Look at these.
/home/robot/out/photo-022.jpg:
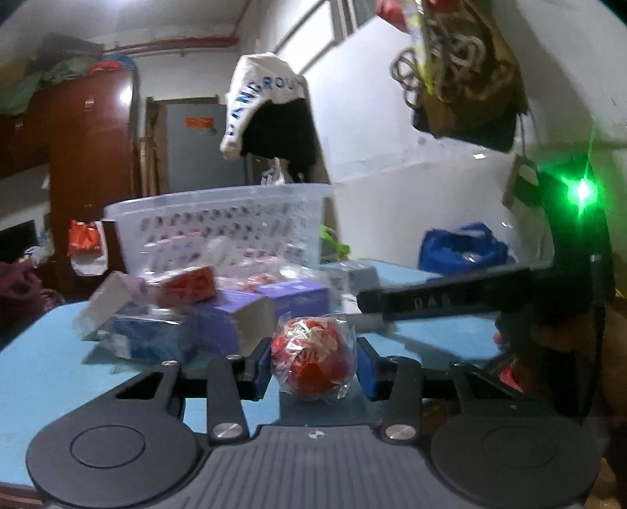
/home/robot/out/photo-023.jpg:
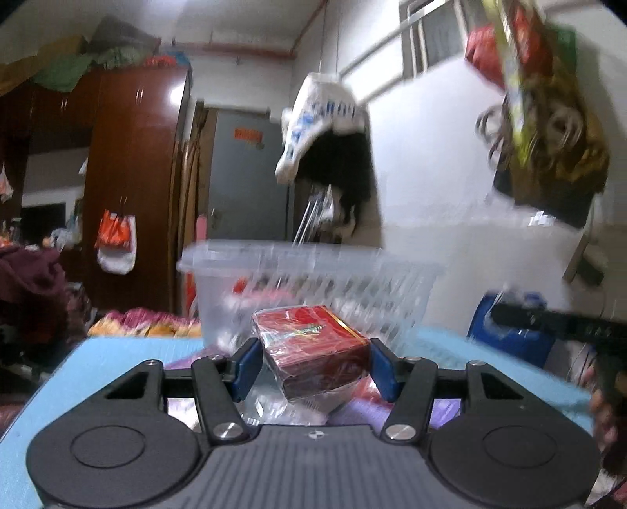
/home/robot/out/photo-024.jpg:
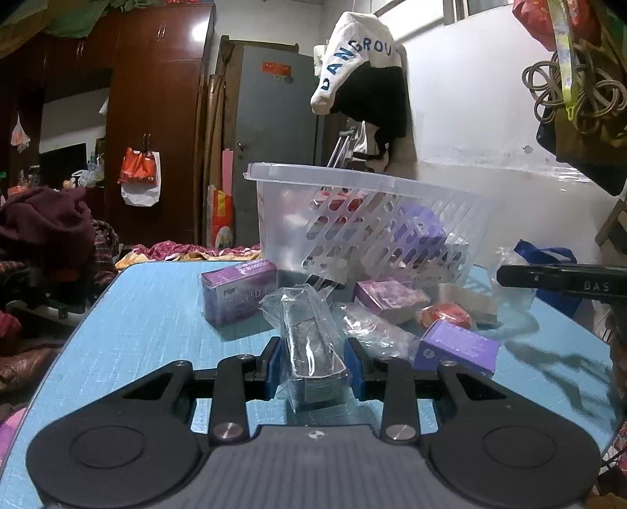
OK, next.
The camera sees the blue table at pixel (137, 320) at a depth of 0.22 metres.
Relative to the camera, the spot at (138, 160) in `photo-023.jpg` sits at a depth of 1.86 metres.
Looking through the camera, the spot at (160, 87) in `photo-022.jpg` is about 2.21 metres away.
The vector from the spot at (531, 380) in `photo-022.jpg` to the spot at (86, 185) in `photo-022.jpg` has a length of 2.63 metres.
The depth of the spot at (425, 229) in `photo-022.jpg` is 0.88 metres.
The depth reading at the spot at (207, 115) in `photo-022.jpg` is 2.33 metres.
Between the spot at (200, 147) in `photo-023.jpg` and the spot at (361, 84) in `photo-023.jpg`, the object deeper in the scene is the spot at (200, 147) in `photo-023.jpg`.
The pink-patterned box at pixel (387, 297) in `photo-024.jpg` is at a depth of 0.24 metres.
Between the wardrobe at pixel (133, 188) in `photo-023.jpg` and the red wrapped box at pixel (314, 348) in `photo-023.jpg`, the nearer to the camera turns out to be the red wrapped box.
